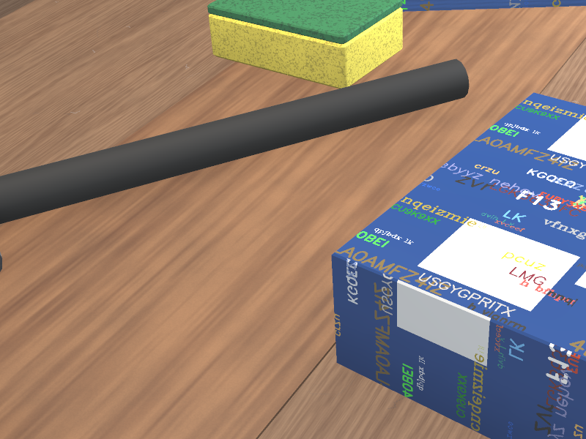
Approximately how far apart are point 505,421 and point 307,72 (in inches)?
13.06

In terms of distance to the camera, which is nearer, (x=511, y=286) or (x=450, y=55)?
(x=511, y=286)

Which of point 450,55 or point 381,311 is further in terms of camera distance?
point 450,55

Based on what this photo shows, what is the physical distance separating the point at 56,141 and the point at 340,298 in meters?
0.28

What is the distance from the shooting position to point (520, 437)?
0.36 meters

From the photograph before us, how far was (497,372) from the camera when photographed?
13.90 inches

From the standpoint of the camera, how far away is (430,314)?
14.22 inches

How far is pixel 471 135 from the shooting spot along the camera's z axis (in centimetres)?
56.8

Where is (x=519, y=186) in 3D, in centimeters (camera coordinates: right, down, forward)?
(9.7, -1.4, 41.3)

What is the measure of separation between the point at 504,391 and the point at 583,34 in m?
0.39

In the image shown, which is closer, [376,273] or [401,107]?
[376,273]

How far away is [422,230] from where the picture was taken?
39.0cm

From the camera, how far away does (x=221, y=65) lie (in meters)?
0.68

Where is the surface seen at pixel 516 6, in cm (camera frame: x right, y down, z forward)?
(16.7, -15.9, 72.3)

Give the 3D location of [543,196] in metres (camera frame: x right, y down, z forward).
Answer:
(0.105, -0.010, 0.406)

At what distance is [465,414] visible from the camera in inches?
14.79

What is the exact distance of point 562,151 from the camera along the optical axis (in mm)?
435

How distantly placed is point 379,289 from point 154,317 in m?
0.12

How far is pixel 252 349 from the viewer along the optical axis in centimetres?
42.4

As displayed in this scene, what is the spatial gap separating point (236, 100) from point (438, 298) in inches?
11.97

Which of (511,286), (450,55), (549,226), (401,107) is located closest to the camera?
(511,286)

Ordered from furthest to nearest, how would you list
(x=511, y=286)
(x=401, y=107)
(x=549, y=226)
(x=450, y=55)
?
1. (x=450, y=55)
2. (x=401, y=107)
3. (x=549, y=226)
4. (x=511, y=286)

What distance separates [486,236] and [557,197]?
4.3 centimetres
